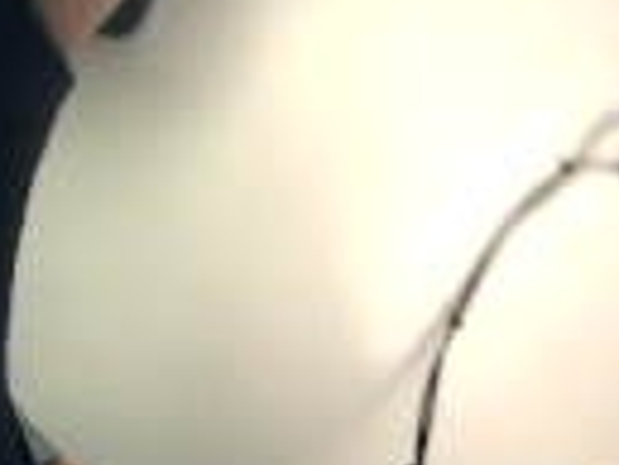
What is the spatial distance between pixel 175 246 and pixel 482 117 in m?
0.239

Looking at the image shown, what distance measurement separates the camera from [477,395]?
0.905 ft

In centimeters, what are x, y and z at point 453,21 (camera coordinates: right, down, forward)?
(9.1, -14.5, 20.8)

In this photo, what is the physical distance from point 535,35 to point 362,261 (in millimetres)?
206

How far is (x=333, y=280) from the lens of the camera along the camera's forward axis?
0.854 ft

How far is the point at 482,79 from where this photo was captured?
0.212 metres

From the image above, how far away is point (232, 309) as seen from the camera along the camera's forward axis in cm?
27.9

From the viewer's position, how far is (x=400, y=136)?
0.230m

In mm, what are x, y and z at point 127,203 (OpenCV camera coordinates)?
(-141, -17, 278)

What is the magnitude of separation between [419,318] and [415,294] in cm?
2.0

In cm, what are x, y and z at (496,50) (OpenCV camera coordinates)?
(12.3, -12.5, 20.5)

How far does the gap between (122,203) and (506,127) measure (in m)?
0.290

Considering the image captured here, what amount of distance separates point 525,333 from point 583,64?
0.221m

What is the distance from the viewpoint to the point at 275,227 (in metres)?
0.260

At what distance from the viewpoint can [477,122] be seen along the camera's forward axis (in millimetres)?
218

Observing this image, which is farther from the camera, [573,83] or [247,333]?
[247,333]

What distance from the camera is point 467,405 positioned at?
0.916ft

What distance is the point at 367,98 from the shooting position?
9.09 inches

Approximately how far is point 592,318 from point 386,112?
0.245 meters
